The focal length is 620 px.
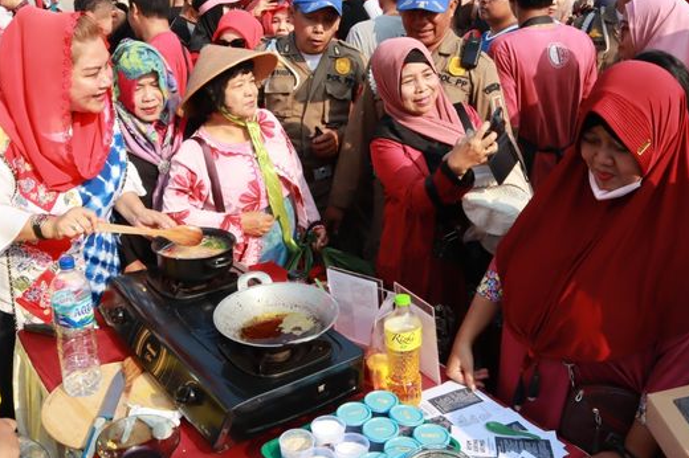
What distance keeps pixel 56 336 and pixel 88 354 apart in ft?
0.71

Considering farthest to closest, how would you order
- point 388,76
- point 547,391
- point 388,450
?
point 388,76 → point 547,391 → point 388,450

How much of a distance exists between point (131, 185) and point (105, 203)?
7.2 inches

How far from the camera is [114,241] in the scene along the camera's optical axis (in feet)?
8.29

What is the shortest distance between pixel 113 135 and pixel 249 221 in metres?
0.67

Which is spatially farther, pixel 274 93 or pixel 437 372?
pixel 274 93

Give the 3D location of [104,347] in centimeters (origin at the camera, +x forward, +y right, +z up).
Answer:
(206, -80, -39)

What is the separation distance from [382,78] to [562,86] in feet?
4.02

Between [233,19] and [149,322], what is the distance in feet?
9.55

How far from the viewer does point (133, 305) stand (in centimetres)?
196

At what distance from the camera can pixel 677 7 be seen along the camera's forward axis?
2.98 metres

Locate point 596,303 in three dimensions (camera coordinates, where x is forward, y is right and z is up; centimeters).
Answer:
(169, 67, -20)

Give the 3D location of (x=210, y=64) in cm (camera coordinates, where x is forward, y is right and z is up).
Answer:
(263, -58, 71)

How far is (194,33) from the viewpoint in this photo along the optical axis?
16.5 ft

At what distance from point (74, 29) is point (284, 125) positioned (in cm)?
151

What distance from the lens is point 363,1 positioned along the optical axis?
626 cm

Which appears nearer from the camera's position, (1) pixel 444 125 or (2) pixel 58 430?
(2) pixel 58 430

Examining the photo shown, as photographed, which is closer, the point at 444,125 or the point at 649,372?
the point at 649,372

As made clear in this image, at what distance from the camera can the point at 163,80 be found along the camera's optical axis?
10.0ft

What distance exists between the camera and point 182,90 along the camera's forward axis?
387 cm

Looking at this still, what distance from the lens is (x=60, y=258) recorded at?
2.19 meters

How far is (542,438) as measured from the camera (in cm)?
163

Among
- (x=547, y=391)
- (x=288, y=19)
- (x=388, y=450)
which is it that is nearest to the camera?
(x=388, y=450)
